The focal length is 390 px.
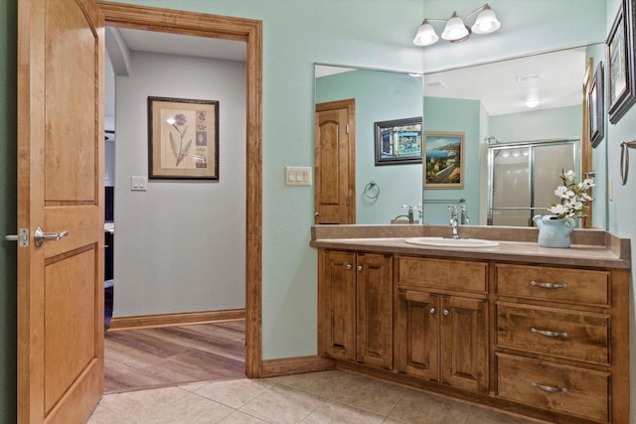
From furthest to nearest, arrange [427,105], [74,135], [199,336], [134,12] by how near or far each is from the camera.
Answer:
[199,336], [427,105], [134,12], [74,135]

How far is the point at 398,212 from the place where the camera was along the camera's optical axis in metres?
2.60

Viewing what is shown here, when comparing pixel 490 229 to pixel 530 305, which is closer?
pixel 530 305

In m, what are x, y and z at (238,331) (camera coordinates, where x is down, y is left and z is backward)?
(1.01, 0.68, -3.29)

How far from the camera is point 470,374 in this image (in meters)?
1.93

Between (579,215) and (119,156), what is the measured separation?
338 cm

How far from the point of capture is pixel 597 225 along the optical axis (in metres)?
2.07

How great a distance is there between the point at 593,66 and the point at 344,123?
4.65 feet

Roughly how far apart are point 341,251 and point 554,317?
1.12 meters

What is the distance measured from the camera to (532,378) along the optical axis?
1771mm

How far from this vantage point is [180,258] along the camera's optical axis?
3.48 metres

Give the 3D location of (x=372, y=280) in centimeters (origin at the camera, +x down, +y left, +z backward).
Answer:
(39, -31, -222)

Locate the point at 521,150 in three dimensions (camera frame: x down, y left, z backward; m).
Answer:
(-0.37, -1.23, -2.34)

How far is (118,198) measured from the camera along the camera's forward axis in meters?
3.32

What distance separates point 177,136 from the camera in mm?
3469

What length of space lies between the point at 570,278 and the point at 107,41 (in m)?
3.31

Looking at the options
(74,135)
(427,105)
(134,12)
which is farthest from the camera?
(427,105)

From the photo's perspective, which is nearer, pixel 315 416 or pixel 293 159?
pixel 315 416

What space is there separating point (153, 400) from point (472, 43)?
2856mm

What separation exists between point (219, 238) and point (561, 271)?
2.73 m

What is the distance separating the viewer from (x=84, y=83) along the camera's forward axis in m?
1.80

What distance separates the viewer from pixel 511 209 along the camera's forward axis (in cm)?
237
